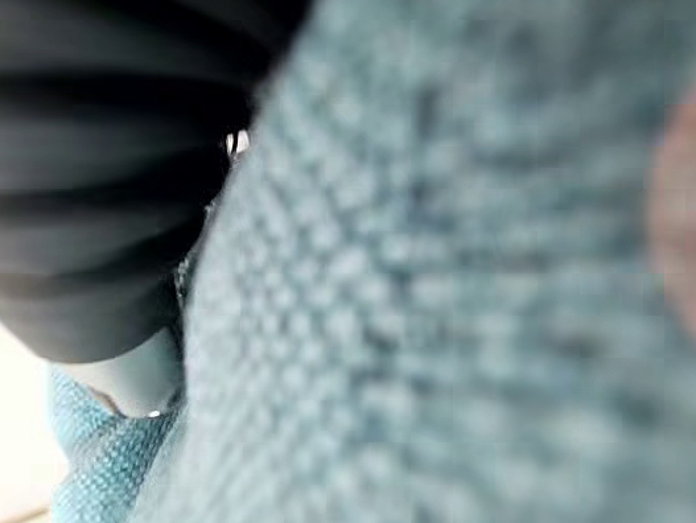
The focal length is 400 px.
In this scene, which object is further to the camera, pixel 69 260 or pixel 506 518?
pixel 69 260

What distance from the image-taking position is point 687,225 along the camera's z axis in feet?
0.126

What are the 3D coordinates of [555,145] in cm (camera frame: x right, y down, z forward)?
(2.0, -1.1, 4.1)

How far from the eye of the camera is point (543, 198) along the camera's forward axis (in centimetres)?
4.2

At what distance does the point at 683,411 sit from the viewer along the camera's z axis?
1.46 inches

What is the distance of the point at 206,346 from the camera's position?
64 millimetres

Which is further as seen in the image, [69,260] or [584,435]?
[69,260]

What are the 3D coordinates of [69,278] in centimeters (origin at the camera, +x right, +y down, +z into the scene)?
(-5.0, 0.3, 6.7)

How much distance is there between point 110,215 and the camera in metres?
0.058

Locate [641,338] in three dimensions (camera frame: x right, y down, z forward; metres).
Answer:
(0.027, 0.007, 0.038)

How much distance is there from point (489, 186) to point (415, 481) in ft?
0.104

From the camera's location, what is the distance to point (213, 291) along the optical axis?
63 mm

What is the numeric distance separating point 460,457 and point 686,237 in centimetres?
2.9

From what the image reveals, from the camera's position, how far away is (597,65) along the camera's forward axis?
1.57 inches

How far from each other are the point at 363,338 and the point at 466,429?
14 mm

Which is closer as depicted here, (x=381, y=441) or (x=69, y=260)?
(x=381, y=441)

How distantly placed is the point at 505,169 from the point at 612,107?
0.010 m

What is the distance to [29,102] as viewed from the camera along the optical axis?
0.140 ft

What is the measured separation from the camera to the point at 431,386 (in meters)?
0.043

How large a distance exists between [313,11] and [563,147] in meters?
0.030

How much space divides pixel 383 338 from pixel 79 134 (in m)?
0.044
